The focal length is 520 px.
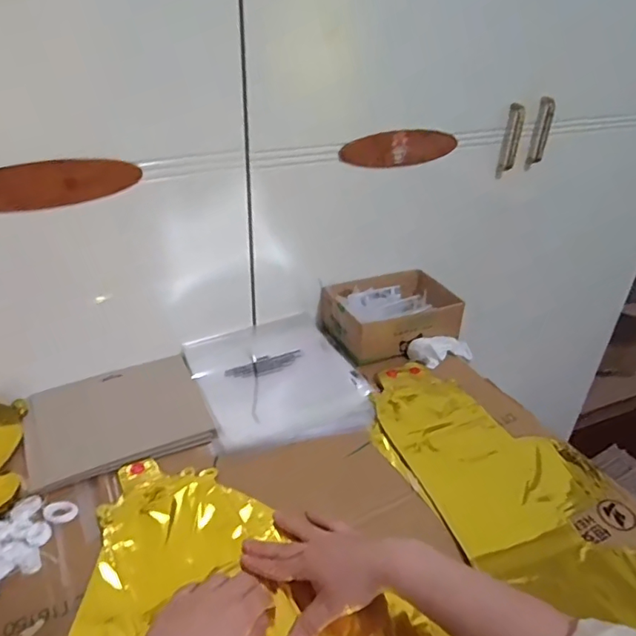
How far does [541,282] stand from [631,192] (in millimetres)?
414

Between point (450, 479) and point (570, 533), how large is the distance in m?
0.131

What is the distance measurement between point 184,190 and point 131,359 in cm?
24.5

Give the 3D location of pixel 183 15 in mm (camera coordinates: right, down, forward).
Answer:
(-165, -372, 636)

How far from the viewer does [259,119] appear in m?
0.652

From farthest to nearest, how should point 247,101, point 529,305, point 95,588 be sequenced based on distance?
point 529,305
point 247,101
point 95,588

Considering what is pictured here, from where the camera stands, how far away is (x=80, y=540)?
1.660ft

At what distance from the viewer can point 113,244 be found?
66.4 cm

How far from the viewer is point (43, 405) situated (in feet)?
2.111

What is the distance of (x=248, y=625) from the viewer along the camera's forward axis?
395 millimetres

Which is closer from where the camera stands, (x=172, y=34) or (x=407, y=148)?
(x=172, y=34)

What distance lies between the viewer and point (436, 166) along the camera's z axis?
1.395m

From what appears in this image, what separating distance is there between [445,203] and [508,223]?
18.5 cm

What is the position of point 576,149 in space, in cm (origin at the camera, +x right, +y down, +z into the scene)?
(52.5, -34.2, 105.1)

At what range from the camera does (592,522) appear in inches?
21.94

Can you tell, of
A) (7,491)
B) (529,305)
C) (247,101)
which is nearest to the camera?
(7,491)

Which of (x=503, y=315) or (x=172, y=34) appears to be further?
(x=503, y=315)

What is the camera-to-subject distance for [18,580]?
1.535 feet

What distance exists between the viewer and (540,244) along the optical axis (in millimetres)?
1325

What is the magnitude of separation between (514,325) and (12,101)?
137.6cm

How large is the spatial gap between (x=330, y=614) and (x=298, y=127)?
1.854 feet

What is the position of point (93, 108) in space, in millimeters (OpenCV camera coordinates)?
(-286, -266, 657)

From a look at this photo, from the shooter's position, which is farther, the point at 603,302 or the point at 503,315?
the point at 503,315
